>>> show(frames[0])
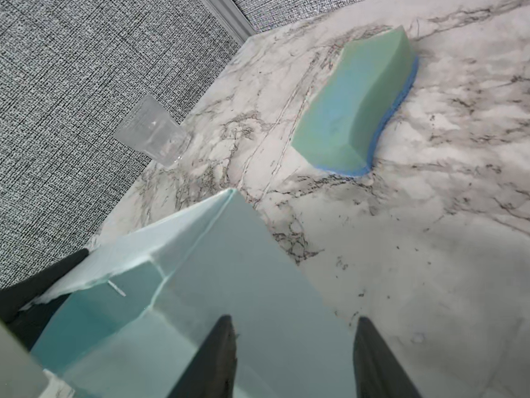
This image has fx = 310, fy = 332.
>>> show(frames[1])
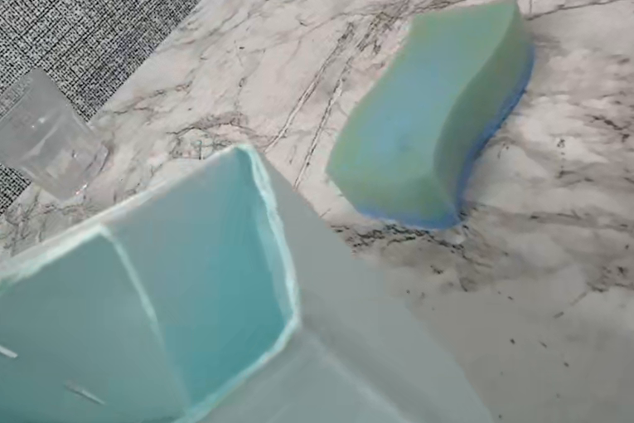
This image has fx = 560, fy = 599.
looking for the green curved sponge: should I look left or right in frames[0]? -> right
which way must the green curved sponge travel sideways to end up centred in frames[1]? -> left
